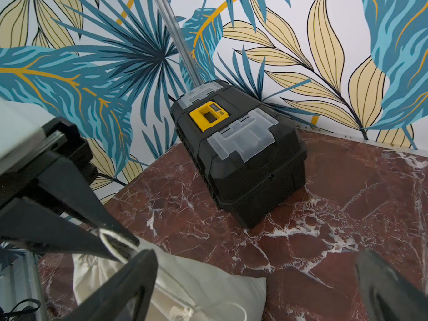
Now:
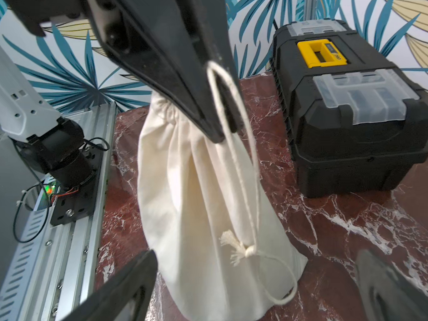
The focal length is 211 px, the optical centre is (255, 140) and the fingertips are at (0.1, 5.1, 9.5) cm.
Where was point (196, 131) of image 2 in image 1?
[112, 261]
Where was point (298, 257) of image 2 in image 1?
[257, 284]
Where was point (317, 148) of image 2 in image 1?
[232, 191]
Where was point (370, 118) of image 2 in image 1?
[254, 152]
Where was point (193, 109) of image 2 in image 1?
[102, 254]
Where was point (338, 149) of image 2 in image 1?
[246, 183]
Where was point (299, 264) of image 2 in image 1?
[260, 289]
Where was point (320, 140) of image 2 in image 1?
[230, 184]
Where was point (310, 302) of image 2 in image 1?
[280, 313]
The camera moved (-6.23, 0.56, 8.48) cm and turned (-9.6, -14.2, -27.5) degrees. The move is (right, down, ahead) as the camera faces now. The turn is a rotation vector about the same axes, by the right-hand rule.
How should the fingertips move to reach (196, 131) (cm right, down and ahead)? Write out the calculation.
In image 1: (112, 261)
Lens distortion: small, but non-square pixels can throw off triangulation
Depth ≈ 10.6 cm
Right of the camera = (x - centre x) · depth / focal length = (196 - 255) · 10.6 / 211 = -3.0 cm
Down from the camera = (y - centre y) · depth / focal length = (131 - 140) · 10.6 / 211 = -0.5 cm
From the fingertips = (right, down, depth) - fingertips = (-3.0, -0.5, 10.6) - (0.1, 5.1, 9.5) = (-3.1, -5.6, 1.1) cm
Between the fingers? no
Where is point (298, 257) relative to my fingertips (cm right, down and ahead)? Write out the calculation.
In image 1: (257, 284)
Lens distortion: small, but non-square pixels can throw off triangulation
Depth ≈ 30.8 cm
Right of the camera ≈ 6.3 cm
Down from the camera ≈ 16.0 cm
From the fingertips = (right, down, depth) - fingertips = (6.3, 16.0, 30.8) - (0.1, 5.1, 9.5) = (6.2, 10.9, 21.3) cm
Between the fingers? no
